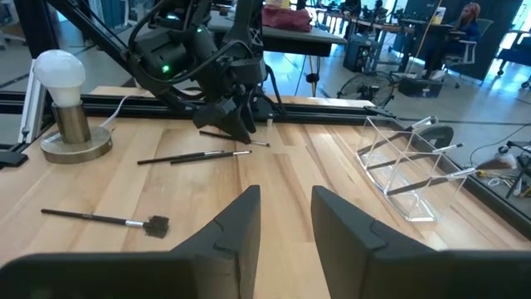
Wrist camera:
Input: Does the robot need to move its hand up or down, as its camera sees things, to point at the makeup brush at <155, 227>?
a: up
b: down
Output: b
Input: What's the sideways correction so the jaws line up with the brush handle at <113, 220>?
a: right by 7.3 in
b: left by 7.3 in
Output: b
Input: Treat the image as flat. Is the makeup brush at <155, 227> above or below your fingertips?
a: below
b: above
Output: a
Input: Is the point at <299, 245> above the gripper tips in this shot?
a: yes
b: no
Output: b
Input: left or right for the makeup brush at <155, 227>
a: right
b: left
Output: b
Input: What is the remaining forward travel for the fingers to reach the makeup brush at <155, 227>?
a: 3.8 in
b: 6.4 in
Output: b
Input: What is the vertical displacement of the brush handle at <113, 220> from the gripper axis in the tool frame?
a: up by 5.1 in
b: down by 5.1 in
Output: b
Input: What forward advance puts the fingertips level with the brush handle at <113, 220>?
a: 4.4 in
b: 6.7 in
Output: b
